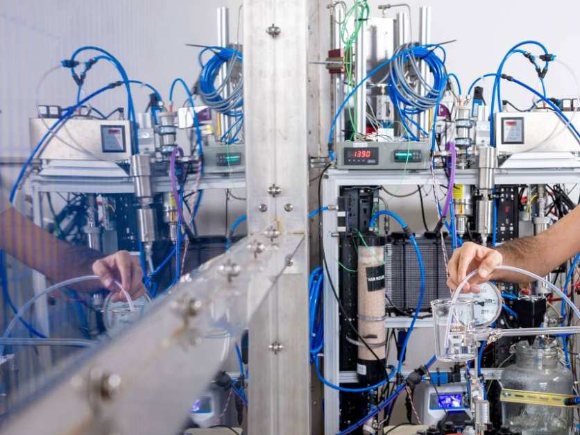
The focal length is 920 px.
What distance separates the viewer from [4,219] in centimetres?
38

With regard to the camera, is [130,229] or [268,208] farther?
[268,208]

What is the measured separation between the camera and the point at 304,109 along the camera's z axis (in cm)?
164

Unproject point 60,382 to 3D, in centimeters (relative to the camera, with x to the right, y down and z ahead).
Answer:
(-11, 8, 44)

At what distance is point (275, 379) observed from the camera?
5.44 ft

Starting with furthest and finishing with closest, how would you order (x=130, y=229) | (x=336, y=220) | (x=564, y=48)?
(x=564, y=48) → (x=336, y=220) → (x=130, y=229)

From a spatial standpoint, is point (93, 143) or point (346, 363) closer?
point (93, 143)

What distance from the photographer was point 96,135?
0.56m

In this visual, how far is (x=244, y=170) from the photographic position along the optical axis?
155cm

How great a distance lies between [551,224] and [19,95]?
9.24 ft

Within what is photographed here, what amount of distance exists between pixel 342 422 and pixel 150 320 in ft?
8.83

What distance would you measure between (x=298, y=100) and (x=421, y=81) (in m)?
1.60

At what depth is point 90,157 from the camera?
55 centimetres

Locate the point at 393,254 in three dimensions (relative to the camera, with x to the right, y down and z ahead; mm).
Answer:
(349, 126, 3051)

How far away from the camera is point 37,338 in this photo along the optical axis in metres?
0.42

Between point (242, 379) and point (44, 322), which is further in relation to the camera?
point (242, 379)

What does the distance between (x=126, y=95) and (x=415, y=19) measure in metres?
2.82

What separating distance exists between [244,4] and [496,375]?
1.78 meters

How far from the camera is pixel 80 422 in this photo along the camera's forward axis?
1.38 feet

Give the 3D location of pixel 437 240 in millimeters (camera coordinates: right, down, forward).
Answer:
(501, 77, 3073)

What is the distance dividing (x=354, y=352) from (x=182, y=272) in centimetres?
243

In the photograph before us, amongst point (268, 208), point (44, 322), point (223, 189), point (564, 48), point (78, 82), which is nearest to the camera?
point (44, 322)

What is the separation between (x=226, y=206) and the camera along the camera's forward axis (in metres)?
1.31
